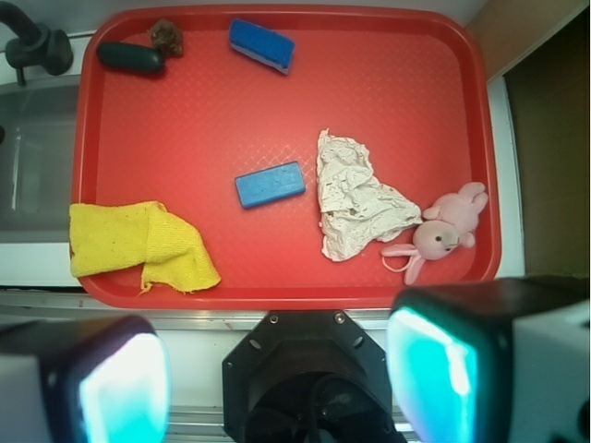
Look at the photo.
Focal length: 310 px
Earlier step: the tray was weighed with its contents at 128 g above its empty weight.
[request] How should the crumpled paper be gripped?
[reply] gently, by a raised fold
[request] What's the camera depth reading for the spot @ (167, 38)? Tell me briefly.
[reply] It's roughly 0.308 m from the lens.
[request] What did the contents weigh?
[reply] 128 g
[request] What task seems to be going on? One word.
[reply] sorting
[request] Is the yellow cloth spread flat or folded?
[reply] folded
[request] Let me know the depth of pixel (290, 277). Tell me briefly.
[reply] Looks like 0.307 m.
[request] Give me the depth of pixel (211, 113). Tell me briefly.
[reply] About 0.318 m.
